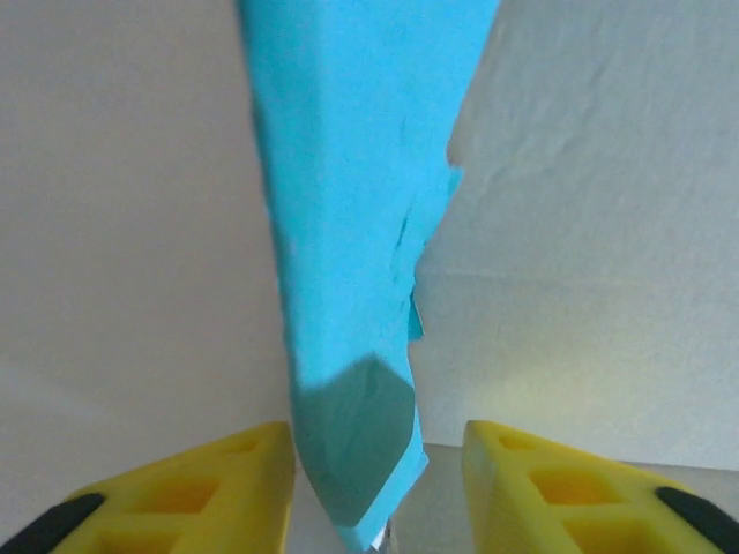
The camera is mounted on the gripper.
The distance from the camera to the spot at pixel column 682, row 247 comes out to 4.0in.
The distance between the lens and the spot at pixel column 107, row 249 is 4.7in.
By my estimate, the spot at pixel column 104, row 388 is 4.9in from the camera.
From the spot at pixel column 452, row 507 to the spot at pixel column 475, row 96 it is 4.0in.
